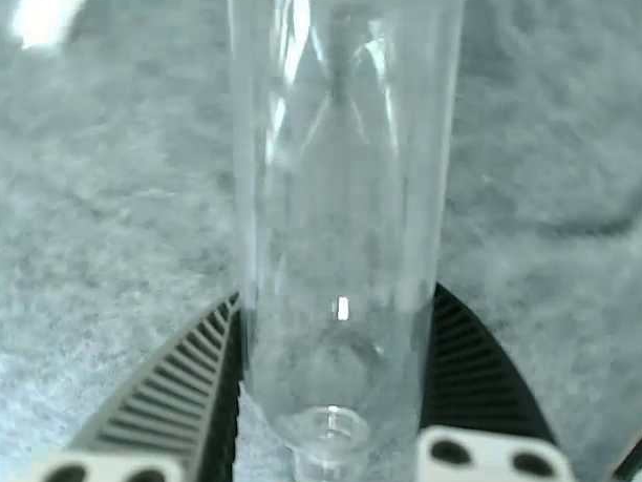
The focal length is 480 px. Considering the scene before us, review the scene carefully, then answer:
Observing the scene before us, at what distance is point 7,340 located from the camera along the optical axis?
20.1cm

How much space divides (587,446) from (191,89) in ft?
0.830

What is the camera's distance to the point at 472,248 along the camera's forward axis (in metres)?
0.181

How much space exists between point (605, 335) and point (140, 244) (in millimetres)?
196

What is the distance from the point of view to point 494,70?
5.79 inches

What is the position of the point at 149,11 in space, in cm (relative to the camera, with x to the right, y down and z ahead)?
(-4.9, -6.6, 13.6)

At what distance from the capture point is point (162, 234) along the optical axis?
6.92 inches

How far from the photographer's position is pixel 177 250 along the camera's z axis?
180mm

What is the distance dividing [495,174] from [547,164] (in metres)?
0.017

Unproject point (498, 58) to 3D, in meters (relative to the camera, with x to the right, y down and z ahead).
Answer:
(0.053, -0.055, 0.145)

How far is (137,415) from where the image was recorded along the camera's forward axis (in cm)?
9.2

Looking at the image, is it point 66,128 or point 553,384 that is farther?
point 553,384

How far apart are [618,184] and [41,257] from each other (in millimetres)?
213

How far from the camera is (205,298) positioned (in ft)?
0.631

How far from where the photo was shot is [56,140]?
0.514 feet

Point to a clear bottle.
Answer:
(342, 182)

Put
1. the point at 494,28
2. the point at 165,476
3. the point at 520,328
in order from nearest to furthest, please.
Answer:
the point at 165,476
the point at 494,28
the point at 520,328

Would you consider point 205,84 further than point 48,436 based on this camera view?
No
